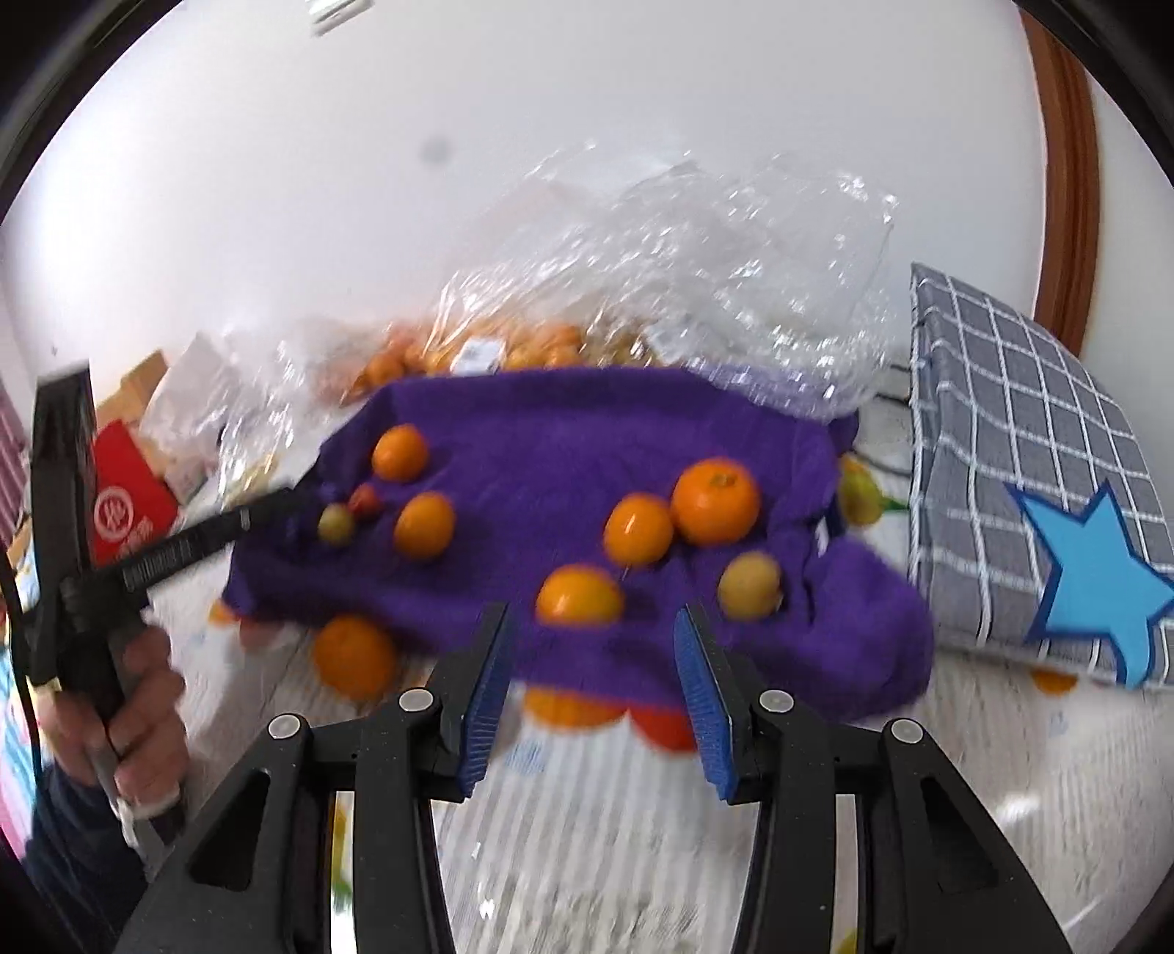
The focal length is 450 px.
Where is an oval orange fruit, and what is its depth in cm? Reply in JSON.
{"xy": [637, 531], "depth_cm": 20.3}
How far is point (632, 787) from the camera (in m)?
0.144
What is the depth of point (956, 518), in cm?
18.5
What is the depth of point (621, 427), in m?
0.307
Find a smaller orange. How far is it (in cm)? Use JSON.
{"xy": [401, 452], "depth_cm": 28.5}
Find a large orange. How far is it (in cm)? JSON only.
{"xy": [715, 505], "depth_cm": 20.1}
